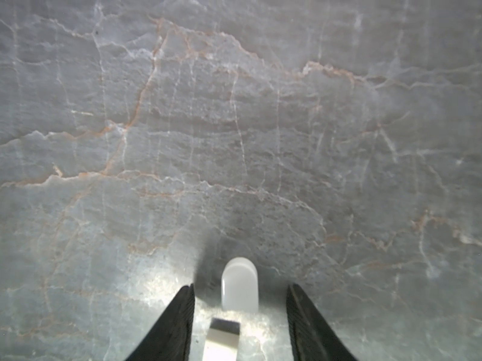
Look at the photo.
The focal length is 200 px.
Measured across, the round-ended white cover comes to 1.7 cm.
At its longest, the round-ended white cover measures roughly 2.4 cm.
